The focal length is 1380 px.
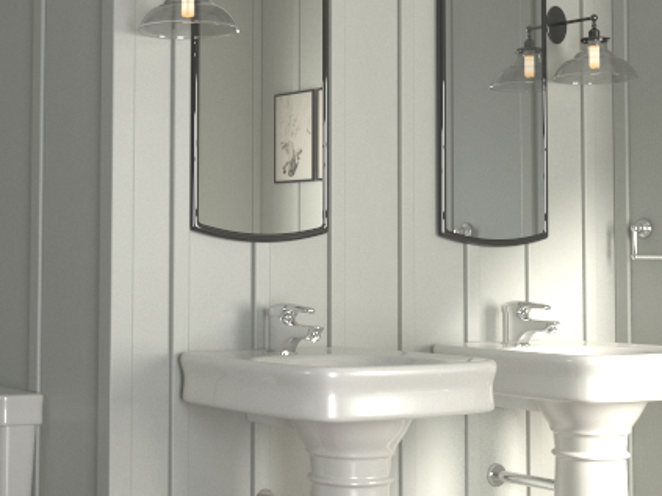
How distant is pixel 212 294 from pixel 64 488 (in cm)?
58

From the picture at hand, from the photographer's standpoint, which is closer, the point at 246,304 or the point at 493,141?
the point at 246,304

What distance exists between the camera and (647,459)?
421cm

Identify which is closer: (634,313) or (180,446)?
(180,446)

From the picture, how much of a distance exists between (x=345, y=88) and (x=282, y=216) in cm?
39

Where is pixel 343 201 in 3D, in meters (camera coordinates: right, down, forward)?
(0.03, -0.12, 3.58)

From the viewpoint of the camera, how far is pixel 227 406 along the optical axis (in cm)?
306

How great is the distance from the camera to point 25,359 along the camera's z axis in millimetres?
3453

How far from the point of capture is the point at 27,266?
345 cm

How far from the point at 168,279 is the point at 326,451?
0.54 metres

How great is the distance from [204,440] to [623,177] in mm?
1644

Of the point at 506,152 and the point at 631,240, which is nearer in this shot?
the point at 506,152

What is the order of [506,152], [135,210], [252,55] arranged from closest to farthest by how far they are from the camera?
[135,210]
[252,55]
[506,152]

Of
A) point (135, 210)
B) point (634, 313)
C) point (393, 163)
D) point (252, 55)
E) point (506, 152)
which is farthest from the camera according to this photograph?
point (634, 313)

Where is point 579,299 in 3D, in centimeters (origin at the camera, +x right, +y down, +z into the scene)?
(71, 15, 418)

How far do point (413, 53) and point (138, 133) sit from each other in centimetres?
90

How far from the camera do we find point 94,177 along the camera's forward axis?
321 centimetres

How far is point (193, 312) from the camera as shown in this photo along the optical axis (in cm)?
328

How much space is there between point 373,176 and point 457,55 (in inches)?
17.7

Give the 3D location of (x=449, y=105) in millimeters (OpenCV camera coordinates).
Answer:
(318, -388, 3819)

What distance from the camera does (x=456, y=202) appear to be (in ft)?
12.6

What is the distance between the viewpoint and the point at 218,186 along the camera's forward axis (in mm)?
3312

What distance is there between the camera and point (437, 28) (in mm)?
3816
